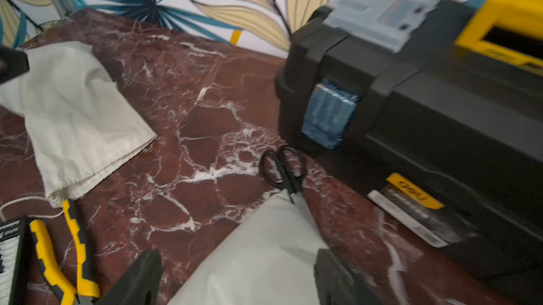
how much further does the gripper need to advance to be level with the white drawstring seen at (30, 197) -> Around 178 mm
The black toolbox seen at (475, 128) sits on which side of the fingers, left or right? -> Right
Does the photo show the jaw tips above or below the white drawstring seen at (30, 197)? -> Below
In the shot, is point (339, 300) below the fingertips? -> Yes
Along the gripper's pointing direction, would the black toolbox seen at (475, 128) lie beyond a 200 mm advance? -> No
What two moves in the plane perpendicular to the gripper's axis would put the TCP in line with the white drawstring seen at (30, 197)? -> 272 mm left and 135 mm down
